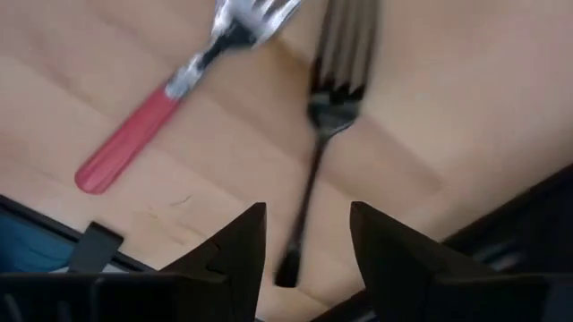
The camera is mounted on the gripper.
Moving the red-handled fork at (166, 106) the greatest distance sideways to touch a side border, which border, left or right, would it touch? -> Right.
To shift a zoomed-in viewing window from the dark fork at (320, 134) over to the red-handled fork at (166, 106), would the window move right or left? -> Left.
